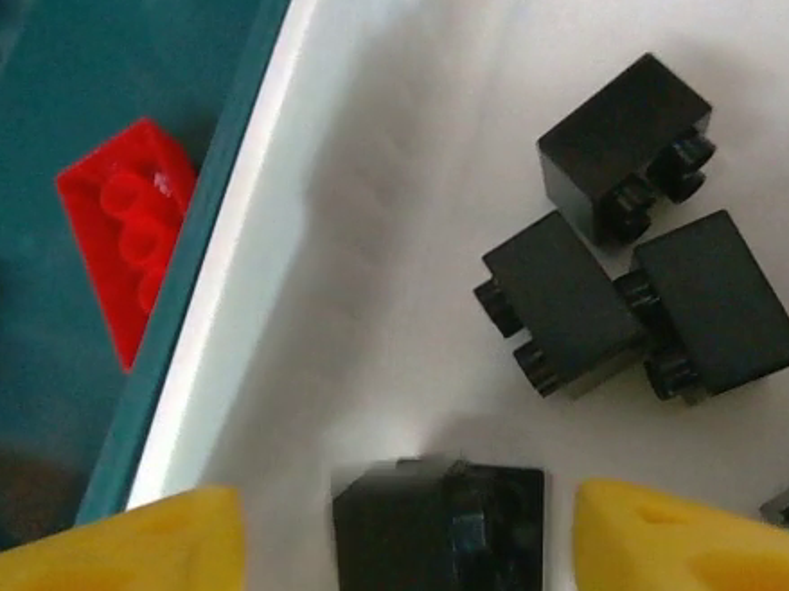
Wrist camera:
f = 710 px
Measured from the white tray near <407, 178>, is the blurred black brick near <439, 561> up or down in the camera frame?
down
What depth direction, closer to the camera or farther from it, takes the white tray near <407, 178> to the blurred black brick near <439, 561>?
closer
